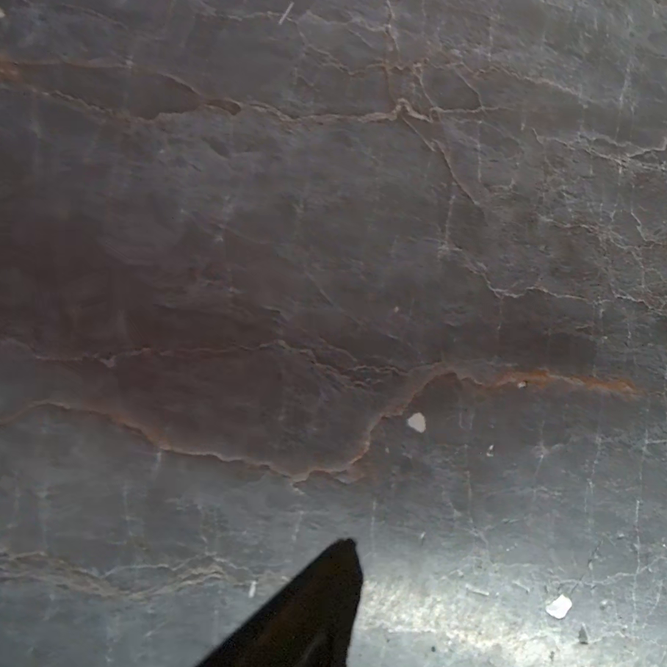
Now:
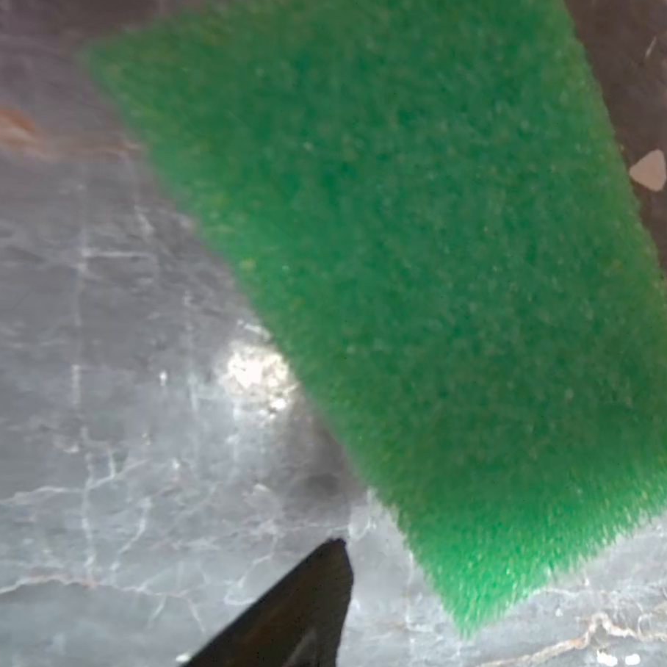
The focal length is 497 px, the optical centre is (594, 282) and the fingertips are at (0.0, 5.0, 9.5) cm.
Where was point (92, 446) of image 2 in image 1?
[640, 547]
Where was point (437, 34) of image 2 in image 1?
out of view
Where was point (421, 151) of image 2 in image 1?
out of view
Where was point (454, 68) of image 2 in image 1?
out of view
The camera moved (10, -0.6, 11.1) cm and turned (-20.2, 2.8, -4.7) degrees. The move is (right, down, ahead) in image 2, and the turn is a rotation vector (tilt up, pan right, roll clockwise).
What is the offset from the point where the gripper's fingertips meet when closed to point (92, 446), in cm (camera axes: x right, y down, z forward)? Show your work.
Same point in image 1: (640, 547)
Lens distortion: small
Corrected for the turn = (640, 547) rotated by (20.2, -2.8, 4.7) degrees = (599, 352)
Parallax in x = 599 − 92 = 507 px
Pixels from centre = 599 − 594 = 5 px
Depth = (focal length × move right − pixels from centre × move ahead) / parallax = (497 × 10 − 5 × 11.1) / 507 = (4970 − 55.5) / 507 = 4914.5 / 507 = 9.7 cm
Right of the camera ≈ -9.8 cm
Down from the camera ≈ 3.0 cm
Offset = (right, down, depth) − fingertips = (-9.8, 3.0, 9.7) − (0.0, 5.0, 9.5) = (-9.8, -2.0, 0.2) cm
Between the fingers? no
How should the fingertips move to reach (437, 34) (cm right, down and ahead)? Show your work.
Same point in image 1: out of view, so can't triangulate
Estimated depth ≈ 7.8 cm
Right of the camera ≈ -2.5 cm
Down from the camera ≈ -3.7 cm
Offset = (right, down, depth) − fingertips = (-2.5, -3.7, 7.8) − (0.0, 5.0, 9.5) = (-2.5, -8.7, -1.7) cm
Between the fingers? no
